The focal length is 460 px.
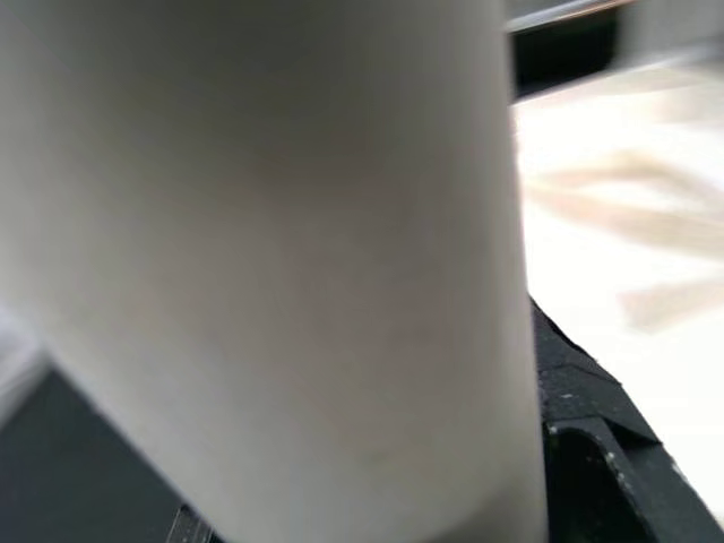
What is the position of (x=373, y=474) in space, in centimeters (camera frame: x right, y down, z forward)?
(0.1, 2.8, 6.1)

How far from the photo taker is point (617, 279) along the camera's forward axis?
0.247 metres

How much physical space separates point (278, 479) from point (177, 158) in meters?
0.043

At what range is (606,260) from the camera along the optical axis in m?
0.261

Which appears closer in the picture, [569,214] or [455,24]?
[455,24]

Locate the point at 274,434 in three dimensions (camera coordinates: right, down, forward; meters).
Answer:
(-0.012, 0.021, 0.058)

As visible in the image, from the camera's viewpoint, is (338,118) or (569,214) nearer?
(338,118)

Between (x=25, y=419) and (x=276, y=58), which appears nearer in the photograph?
(x=276, y=58)

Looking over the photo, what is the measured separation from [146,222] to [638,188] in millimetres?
342

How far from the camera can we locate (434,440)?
0.061 metres

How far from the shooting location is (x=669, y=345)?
0.209 m

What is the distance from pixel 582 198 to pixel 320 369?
1.023 ft

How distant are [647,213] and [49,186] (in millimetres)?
322

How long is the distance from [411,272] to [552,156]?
1.201ft

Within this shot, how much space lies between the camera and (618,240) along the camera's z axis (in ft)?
0.900

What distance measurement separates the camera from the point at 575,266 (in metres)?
0.261

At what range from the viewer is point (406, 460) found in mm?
61

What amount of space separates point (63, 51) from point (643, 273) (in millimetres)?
275

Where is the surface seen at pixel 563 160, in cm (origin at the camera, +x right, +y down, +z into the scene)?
(15.9, -8.6, 36.6)

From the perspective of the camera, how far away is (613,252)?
26.6cm

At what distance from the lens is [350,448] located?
0.060 meters
